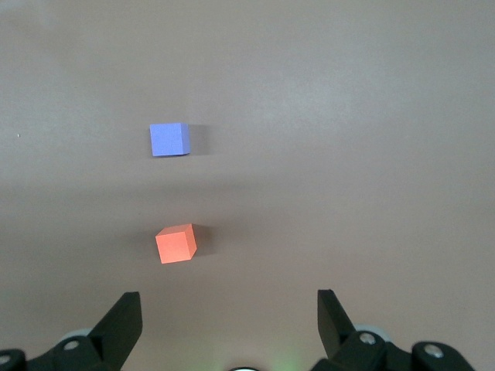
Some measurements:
the square-on blue block est. width (cm): 7.2
the square-on blue block depth (from camera) (cm): 56.4
